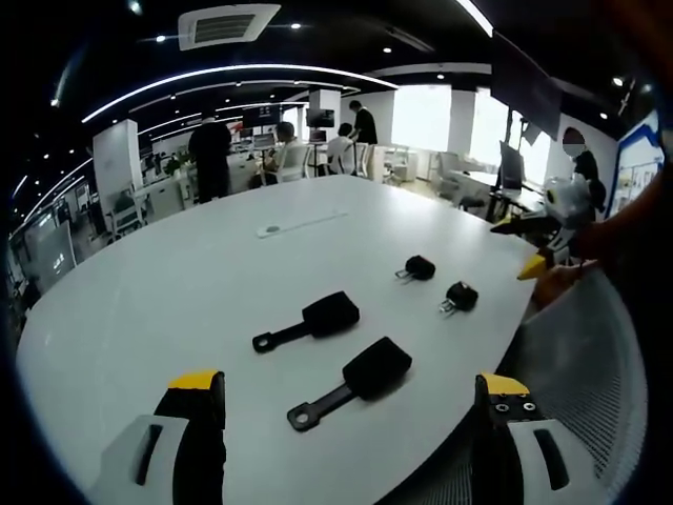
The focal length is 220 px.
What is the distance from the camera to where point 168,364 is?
0.228 meters

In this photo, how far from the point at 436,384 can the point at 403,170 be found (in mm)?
4778

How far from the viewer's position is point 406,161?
4.304 m

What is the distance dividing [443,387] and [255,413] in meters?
0.228

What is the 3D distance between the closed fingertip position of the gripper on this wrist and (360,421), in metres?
0.138

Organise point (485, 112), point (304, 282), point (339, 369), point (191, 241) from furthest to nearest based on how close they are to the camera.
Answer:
1. point (485, 112)
2. point (191, 241)
3. point (304, 282)
4. point (339, 369)

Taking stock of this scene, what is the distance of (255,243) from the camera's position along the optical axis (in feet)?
1.714

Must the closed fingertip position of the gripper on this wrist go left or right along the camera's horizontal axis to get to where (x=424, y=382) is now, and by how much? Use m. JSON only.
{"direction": "right", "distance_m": 0.092}

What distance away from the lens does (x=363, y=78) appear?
396.5cm

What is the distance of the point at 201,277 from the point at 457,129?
5138mm

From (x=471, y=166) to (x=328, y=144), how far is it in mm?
2292

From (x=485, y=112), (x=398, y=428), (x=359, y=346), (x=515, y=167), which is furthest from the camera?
(x=485, y=112)

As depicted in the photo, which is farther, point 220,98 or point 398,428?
point 220,98

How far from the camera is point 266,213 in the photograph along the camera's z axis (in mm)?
702

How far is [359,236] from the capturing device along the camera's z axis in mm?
560

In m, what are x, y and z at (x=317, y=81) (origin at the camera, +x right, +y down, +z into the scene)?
(-0.780, -4.762, 4.132)

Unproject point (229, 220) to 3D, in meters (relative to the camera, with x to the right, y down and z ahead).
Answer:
(-0.397, -0.164, 0.662)

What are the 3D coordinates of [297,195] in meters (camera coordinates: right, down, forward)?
(-0.210, -0.307, 0.874)

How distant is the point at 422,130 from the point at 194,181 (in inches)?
185.36

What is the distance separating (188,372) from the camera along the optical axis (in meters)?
0.225

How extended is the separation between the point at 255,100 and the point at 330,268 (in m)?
6.838

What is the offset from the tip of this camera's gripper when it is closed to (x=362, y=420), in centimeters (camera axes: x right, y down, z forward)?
(1.2, 10.7, 8.8)

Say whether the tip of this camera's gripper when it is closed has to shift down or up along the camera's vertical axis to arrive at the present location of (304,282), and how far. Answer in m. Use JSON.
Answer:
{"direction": "up", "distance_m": 0.034}

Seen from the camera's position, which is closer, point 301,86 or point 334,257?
point 334,257

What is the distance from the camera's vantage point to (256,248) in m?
0.501

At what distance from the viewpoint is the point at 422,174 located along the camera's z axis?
442.5 cm

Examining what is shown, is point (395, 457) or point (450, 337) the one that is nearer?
point (395, 457)
